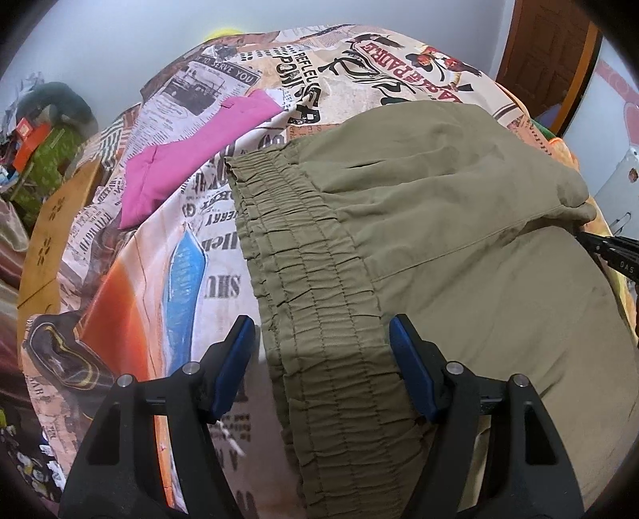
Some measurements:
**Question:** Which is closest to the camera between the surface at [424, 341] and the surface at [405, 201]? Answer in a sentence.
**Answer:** It's the surface at [424, 341].

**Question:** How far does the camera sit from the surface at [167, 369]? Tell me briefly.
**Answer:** About 133 millimeters.

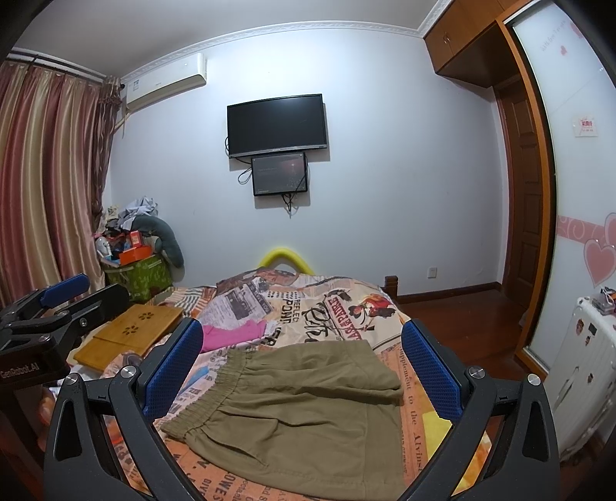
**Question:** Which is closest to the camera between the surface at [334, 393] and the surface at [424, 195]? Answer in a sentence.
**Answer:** It's the surface at [334, 393].

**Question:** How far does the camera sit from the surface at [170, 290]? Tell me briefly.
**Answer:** About 1282 millimeters.

